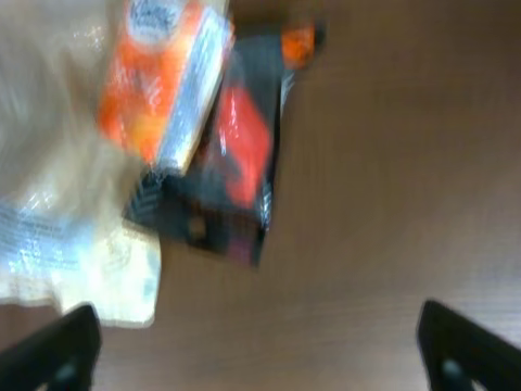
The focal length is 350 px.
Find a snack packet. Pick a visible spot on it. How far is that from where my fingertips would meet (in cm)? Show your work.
Where the fingertips would meet: at (258, 320), depth ≈ 9.5 cm
Snack packet: at (175, 39), depth ≈ 15.6 cm
Forward = object depth - fingertip depth = 15.6 - 9.5 = 6.1 cm
Right of the fingertips ≈ -3.8 cm
Down from the fingertips ≈ -10.3 cm
Total distance = sqrt(forward^2 + right^2 + down^2) = sqrt(6.1^2 + (-3.8)^2 + (-10.3)^2) = 12.6 cm
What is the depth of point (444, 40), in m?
0.207
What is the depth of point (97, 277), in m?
0.192
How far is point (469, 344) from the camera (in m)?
0.073
